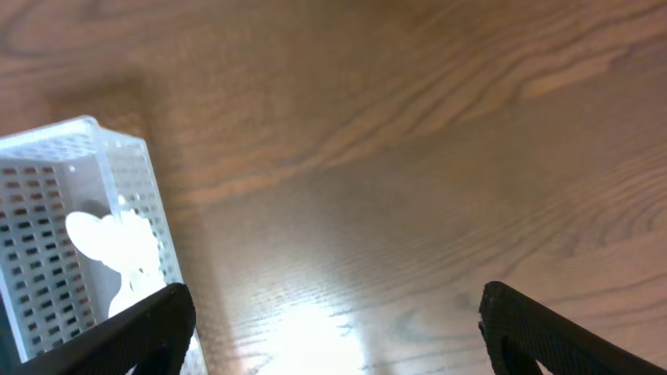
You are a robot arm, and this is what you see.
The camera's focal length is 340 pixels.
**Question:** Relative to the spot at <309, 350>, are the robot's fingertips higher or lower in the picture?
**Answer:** higher

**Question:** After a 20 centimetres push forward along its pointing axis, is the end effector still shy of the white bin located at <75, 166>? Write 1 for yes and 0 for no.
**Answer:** 1

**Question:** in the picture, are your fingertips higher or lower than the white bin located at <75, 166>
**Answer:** lower

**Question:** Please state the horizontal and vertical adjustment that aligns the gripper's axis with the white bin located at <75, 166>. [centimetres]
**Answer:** 28.6 centimetres left, 6.4 centimetres down

